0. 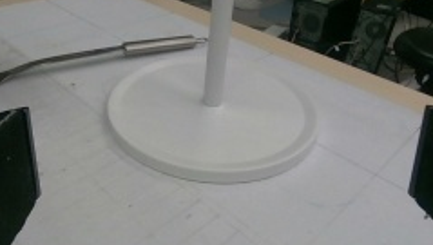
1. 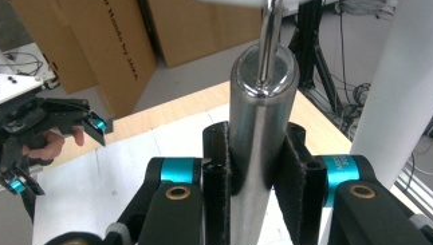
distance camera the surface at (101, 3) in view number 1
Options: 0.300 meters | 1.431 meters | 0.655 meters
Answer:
1.431 meters
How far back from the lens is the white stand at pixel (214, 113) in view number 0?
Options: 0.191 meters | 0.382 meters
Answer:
0.382 meters
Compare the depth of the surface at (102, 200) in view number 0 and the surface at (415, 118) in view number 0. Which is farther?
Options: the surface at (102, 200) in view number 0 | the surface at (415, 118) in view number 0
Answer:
the surface at (415, 118) in view number 0
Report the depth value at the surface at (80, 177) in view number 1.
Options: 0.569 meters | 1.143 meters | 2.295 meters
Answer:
0.569 meters
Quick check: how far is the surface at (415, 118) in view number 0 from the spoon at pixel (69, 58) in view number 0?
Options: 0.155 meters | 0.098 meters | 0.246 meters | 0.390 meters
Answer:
0.390 meters
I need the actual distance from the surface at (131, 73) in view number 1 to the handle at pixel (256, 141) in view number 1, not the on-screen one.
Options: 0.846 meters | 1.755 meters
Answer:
1.755 meters
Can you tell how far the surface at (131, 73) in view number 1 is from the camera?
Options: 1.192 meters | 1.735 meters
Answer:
1.735 meters
